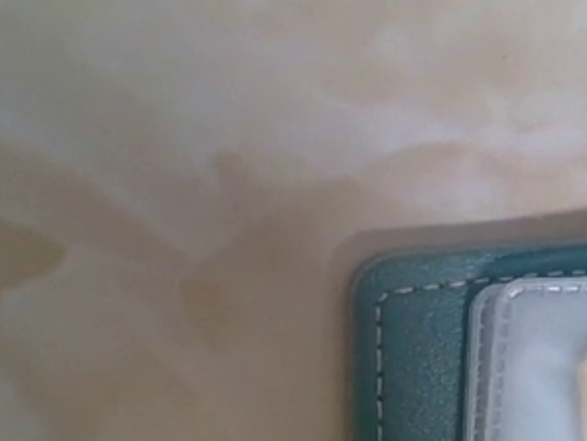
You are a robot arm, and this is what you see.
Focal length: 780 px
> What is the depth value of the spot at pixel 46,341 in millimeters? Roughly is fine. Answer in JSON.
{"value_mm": 76}
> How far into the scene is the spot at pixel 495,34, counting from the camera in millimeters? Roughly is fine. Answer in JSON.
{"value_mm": 81}
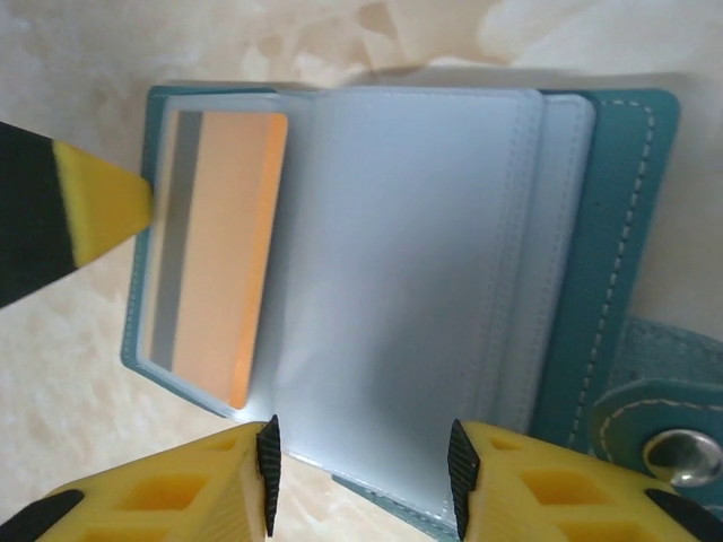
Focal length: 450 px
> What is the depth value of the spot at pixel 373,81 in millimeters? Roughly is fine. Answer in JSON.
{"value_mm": 118}
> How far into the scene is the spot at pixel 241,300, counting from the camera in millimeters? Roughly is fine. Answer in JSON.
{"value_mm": 128}
